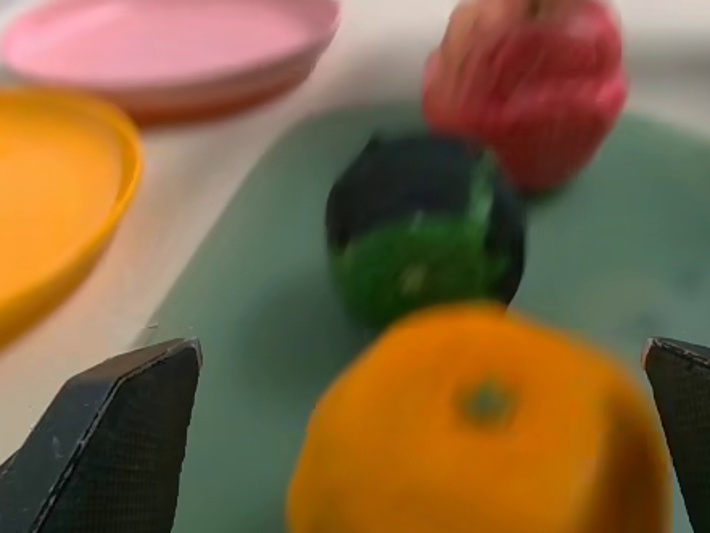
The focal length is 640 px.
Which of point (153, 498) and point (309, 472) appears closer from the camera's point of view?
point (153, 498)

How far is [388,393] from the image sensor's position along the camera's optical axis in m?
0.10

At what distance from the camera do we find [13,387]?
0.18 metres

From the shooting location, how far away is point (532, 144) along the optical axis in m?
0.23

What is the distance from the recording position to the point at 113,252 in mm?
235

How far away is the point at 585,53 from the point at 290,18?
24.3cm

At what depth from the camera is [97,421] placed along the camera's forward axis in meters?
0.07

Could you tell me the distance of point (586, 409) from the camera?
99 millimetres

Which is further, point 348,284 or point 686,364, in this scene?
point 348,284

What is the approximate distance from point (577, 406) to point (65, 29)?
408 millimetres

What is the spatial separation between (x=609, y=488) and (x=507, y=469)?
0.61 inches

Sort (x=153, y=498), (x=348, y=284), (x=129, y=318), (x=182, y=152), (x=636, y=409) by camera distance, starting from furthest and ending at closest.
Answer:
1. (x=182, y=152)
2. (x=129, y=318)
3. (x=348, y=284)
4. (x=636, y=409)
5. (x=153, y=498)

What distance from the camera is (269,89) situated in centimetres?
34.1

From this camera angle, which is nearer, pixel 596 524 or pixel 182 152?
pixel 596 524

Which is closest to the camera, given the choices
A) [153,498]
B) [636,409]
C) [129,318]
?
[153,498]

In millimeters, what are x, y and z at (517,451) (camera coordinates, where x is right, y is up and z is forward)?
(25, -28, 93)

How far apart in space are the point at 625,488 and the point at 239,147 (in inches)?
9.47

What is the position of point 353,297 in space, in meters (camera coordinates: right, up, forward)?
(0.000, -0.008, 0.168)

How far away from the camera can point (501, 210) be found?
162 mm

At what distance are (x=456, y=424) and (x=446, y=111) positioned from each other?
158mm

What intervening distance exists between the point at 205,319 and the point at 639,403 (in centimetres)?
13.7

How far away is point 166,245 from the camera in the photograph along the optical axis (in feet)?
0.77

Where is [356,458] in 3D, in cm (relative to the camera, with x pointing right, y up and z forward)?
(0.0, -3.1, 9.9)
